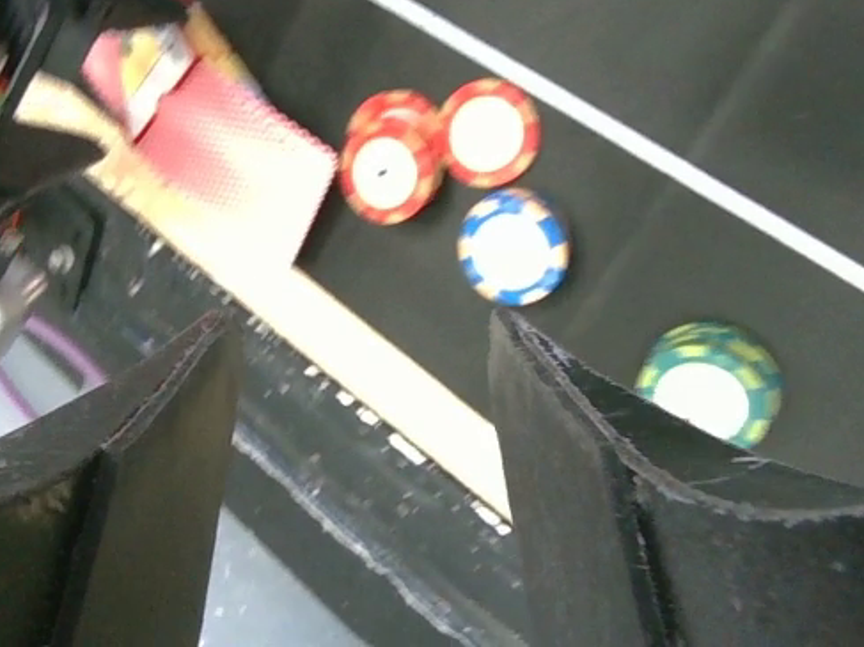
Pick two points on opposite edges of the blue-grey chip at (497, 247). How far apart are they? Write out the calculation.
Physical size ≈ 4.1 cm
Edge pixels: (458, 247), (568, 247)
Apparent size = 568 - 458 = 110 px
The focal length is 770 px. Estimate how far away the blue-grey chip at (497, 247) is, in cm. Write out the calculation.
Distance from the camera = focal length × physical size / apparent size = 770 × 4.1 / 110 = 28.7 cm
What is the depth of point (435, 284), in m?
0.318
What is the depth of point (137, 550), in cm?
8.2
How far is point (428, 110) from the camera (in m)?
0.297
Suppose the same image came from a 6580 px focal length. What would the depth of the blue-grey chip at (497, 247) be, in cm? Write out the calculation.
Distance from the camera = focal length × physical size / apparent size = 6580 × 4.1 / 110 = 245.3 cm
